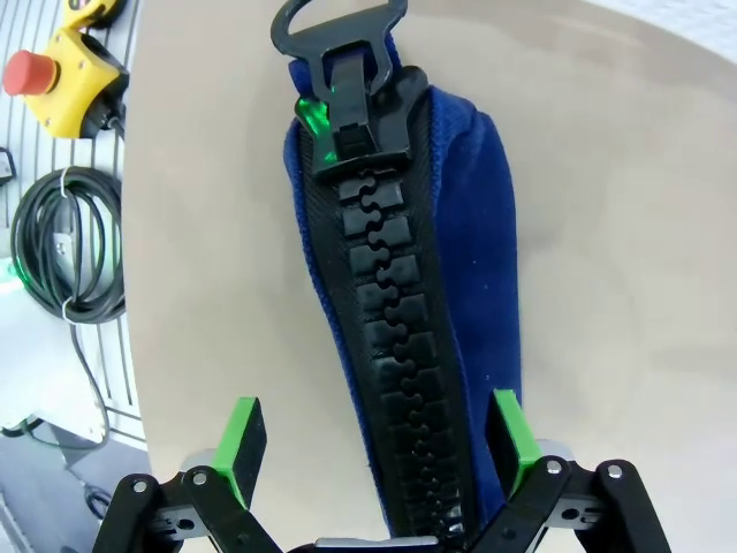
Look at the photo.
Of the two, the spot at (39, 422) and the spot at (156, 254), which one is farther back? Answer in JSON.
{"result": "spot at (39, 422)"}
How far is the spot at (291, 245) to the spot at (112, 340)? In cm, please. Answer in JSON.
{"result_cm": 29.8}
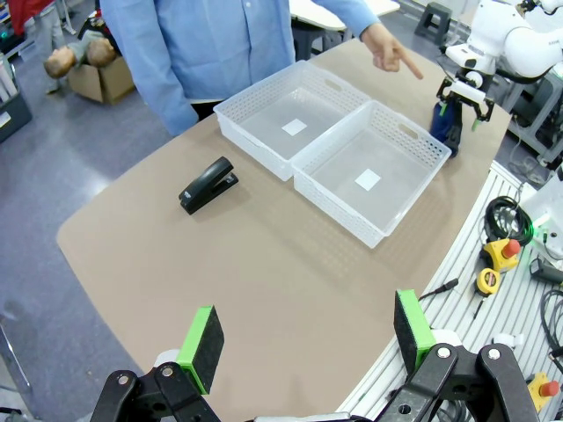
Of the two, the stapler at (208, 184) and the spot at (87, 318), which one is farther back? Answer in JSON.
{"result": "spot at (87, 318)"}
How far is the spot at (53, 407) to the stapler at (208, 184)? In cm, please. Answer in JSON.
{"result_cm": 144.2}
